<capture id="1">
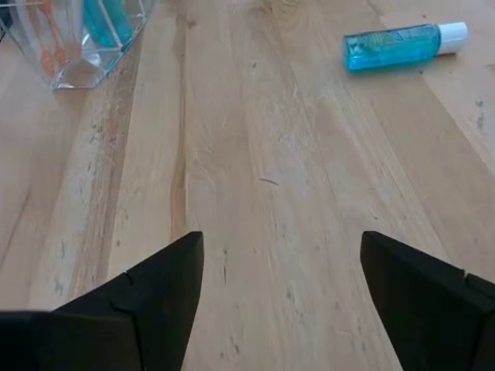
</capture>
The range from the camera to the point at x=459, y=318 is 6.2 cm.
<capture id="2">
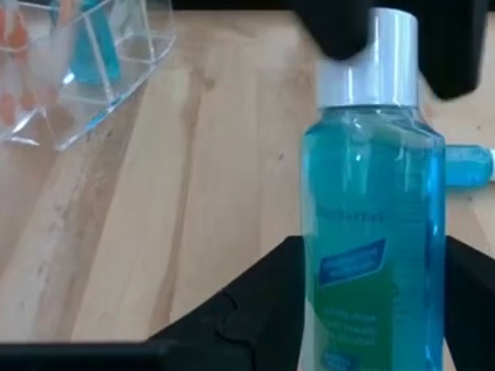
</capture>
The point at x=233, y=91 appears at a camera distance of 39.0 cm.
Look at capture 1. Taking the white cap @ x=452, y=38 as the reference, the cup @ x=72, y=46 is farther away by 5.1 cm.
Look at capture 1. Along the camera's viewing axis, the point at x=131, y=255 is 20.0 cm out.
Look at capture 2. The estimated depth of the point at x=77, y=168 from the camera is 32.9 cm.
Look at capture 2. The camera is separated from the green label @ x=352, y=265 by 8.7 cm.
